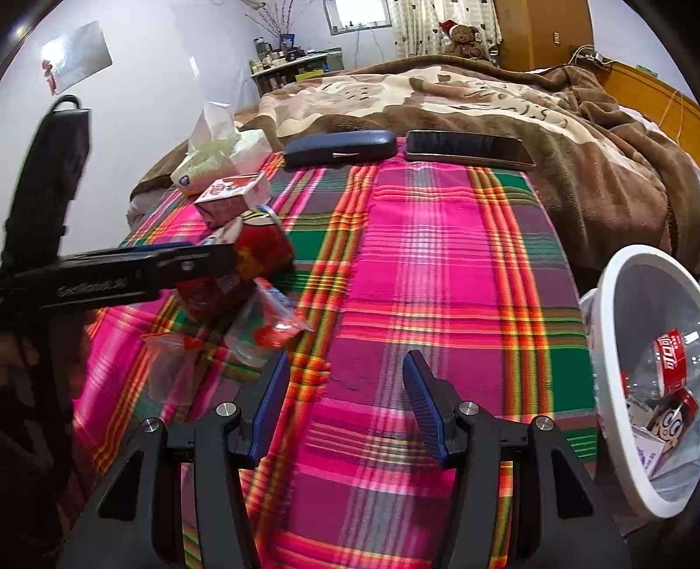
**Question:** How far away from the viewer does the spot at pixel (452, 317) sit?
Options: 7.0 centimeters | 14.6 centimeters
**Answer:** 14.6 centimeters

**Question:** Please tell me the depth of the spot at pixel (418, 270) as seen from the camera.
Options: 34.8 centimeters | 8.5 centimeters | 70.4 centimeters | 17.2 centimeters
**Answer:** 17.2 centimeters

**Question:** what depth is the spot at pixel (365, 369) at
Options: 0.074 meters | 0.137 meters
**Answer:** 0.137 meters

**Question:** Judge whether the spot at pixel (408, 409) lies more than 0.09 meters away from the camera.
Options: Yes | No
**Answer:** Yes

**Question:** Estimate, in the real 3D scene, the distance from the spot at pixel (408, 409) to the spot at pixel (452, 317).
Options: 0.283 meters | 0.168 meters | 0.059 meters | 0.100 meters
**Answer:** 0.059 meters

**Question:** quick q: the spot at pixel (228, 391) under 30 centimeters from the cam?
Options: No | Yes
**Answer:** Yes

